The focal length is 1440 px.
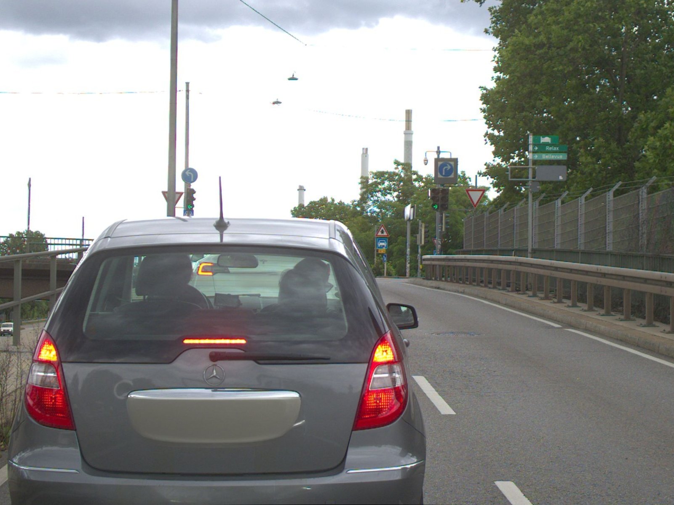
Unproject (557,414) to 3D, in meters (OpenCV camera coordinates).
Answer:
(1.84, 1.35, 12.11)

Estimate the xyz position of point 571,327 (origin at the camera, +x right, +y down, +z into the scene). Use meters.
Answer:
(3.74, 1.19, 23.11)

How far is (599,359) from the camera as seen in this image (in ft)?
57.0

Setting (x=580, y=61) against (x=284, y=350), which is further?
(x=580, y=61)

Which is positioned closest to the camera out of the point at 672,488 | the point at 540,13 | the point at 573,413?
the point at 672,488

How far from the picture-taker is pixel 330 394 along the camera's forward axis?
18.8ft

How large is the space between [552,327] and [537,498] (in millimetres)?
15032

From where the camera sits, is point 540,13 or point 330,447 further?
point 540,13

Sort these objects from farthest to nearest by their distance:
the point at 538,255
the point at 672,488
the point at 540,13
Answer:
the point at 540,13
the point at 538,255
the point at 672,488

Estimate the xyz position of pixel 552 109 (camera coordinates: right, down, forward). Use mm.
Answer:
(6400, -4235, 43015)

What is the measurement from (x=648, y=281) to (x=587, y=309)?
13.5 feet

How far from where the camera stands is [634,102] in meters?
36.9

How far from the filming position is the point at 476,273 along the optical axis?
4085cm

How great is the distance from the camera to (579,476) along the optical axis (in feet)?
30.1

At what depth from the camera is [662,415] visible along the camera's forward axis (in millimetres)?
12143

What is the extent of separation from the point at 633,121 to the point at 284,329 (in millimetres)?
31316

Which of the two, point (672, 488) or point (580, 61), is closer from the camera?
point (672, 488)

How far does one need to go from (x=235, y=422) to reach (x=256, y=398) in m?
0.13

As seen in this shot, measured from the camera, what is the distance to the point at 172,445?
18.8 ft

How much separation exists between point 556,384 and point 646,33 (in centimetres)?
2419

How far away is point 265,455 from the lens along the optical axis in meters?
5.72

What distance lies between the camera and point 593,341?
2017 centimetres

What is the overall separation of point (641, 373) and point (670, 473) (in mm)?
6430
